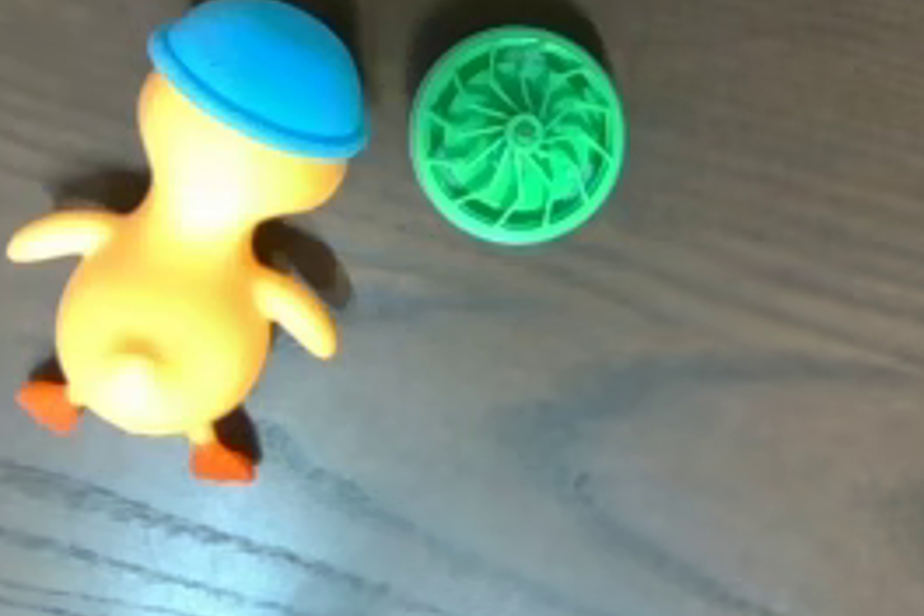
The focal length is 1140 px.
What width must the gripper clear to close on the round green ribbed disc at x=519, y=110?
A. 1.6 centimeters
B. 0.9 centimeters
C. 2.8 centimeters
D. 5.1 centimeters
D
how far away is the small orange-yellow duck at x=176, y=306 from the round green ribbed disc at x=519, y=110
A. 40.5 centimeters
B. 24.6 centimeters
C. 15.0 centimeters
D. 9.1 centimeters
D
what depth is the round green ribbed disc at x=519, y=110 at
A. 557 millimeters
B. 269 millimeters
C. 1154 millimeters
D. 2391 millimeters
B
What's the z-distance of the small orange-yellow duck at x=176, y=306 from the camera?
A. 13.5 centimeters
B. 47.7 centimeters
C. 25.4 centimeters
C
